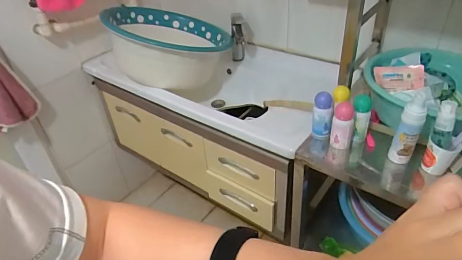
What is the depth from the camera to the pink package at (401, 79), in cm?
81.5
